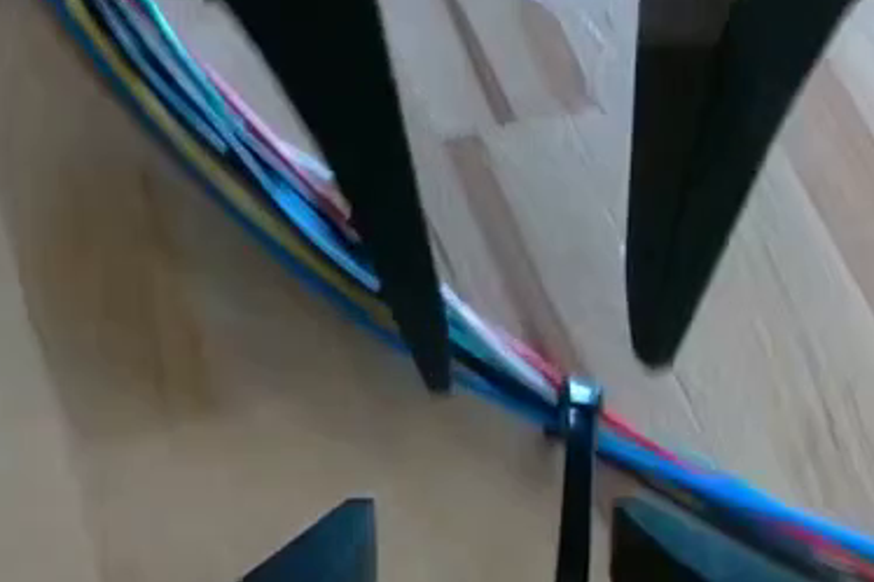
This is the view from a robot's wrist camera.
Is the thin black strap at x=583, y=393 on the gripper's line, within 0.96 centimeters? No.
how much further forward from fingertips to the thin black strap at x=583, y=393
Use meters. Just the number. 0.047
